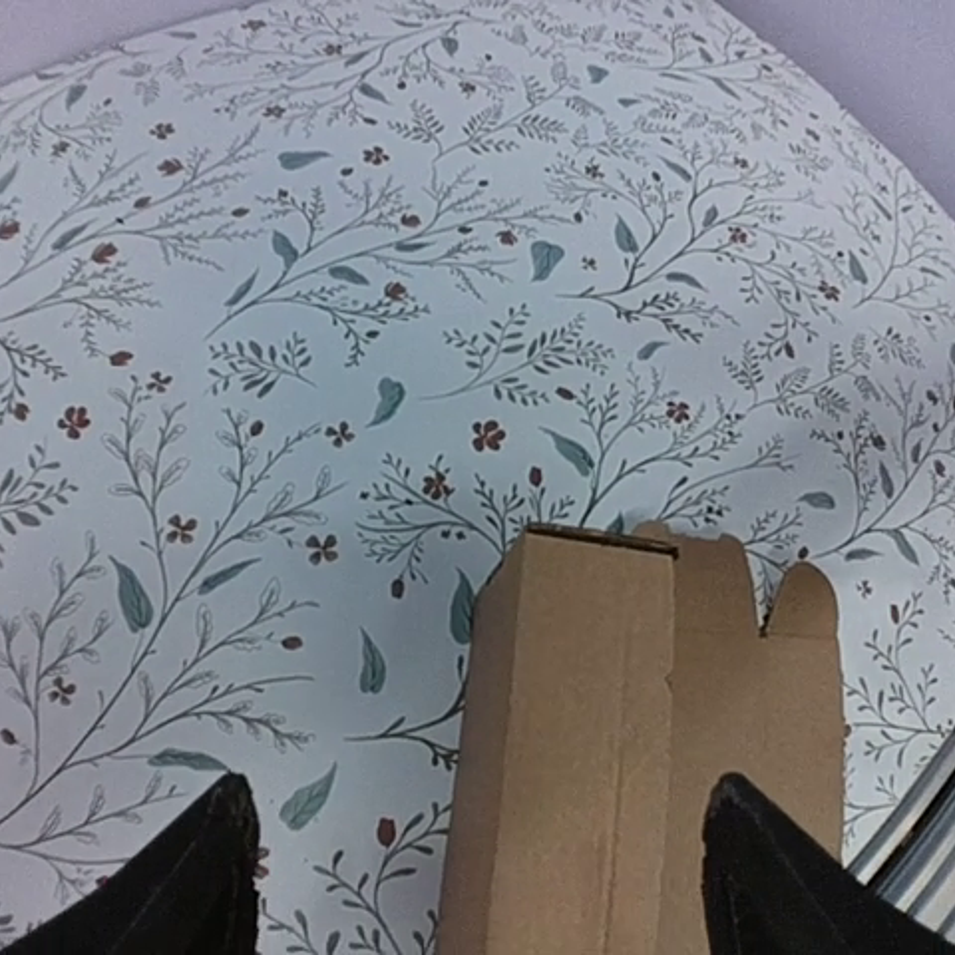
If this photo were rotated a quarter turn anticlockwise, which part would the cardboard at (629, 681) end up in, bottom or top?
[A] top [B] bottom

[A]

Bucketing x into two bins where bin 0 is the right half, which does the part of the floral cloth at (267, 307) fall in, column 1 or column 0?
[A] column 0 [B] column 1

[B]

